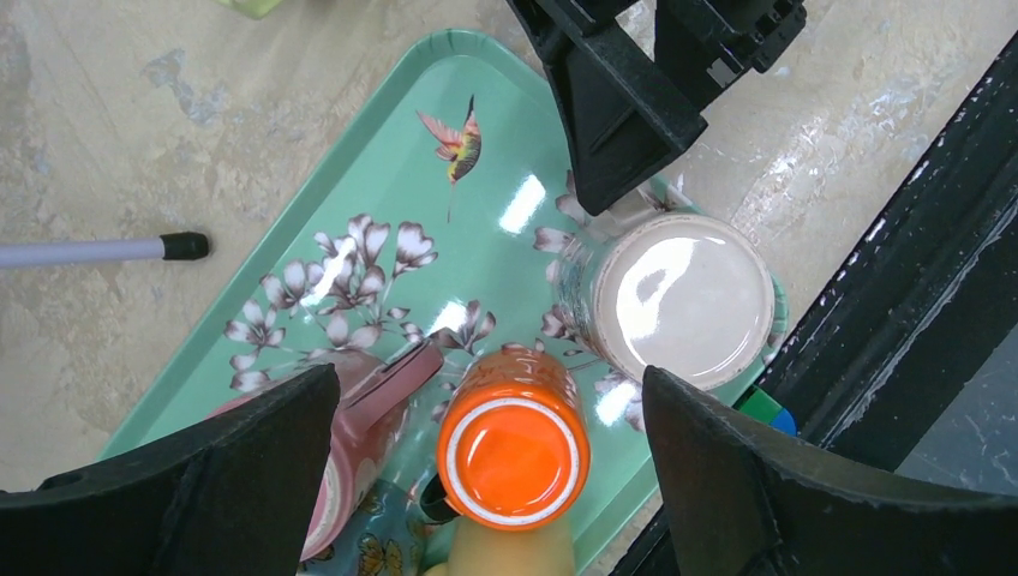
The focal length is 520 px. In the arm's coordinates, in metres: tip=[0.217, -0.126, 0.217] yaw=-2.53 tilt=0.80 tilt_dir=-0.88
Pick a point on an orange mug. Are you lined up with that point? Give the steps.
Orange mug: at (514, 448)
Where the gripper would land if it went straight down: (524, 315)
Offset right in the image: about 0.000 m
Offset up in the image: about -0.062 m
Image right, in the arm's axes = (cos(yaw), sin(yaw)) = (cos(-2.53), sin(-2.53)) = (-0.819, -0.574)
Image up, in the arm's axes = (-sin(yaw), cos(yaw)) = (0.574, -0.819)
Move = offset right * image right + offset up * image up = 0.000 * (-0.819, -0.574) + (-0.062) * (0.574, -0.819) = (-0.036, 0.051) m
New position = tip + move = (0.217, -0.126) + (-0.036, 0.051) = (0.181, -0.075) m
Length of the move = sqrt((-0.036)^2 + 0.051^2) = 0.062 m
Lined up (within 0.02 m)? 0.062 >= 0.02, so no
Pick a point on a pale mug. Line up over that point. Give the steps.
Pale mug: at (683, 297)
Where the gripper would land if it went straight down: (524, 315)
Offset right in the image: about 0.071 m
Offset up in the image: about 0.021 m
Image right, in the arm's axes = (cos(yaw), sin(yaw)) = (cos(-2.53), sin(-2.53)) = (-0.819, -0.574)
Image up, in the arm's axes = (-sin(yaw), cos(yaw)) = (0.574, -0.819)
Move = offset right * image right + offset up * image up = 0.071 * (-0.819, -0.574) + 0.021 * (0.574, -0.819) = (-0.046, -0.058) m
New position = tip + move = (0.217, -0.126) + (-0.046, -0.058) = (0.171, -0.184) m
Length of the move = sqrt((-0.046)^2 + (-0.058)^2) = 0.074 m
Lined up already (within 0.02 m)? 0.074 >= 0.02, so no
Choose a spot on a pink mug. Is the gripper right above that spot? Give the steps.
Pink mug: at (361, 409)
Where the gripper would land if it went straight down: (524, 315)
Offset right in the image: about -0.078 m
Offset up in the image: about -0.042 m
Image right, in the arm's axes = (cos(yaw), sin(yaw)) = (cos(-2.53), sin(-2.53)) = (-0.819, -0.574)
Image up, in the arm's axes = (-sin(yaw), cos(yaw)) = (0.574, -0.819)
Move = offset right * image right + offset up * image up = -0.078 * (-0.819, -0.574) + (-0.042) * (0.574, -0.819) = (0.040, 0.079) m
New position = tip + move = (0.217, -0.126) + (0.040, 0.079) = (0.257, -0.047) m
Length of the move = sqrt(0.040^2 + 0.079^2) = 0.089 m
Lined up (within 0.02 m)? 0.089 >= 0.02, so no
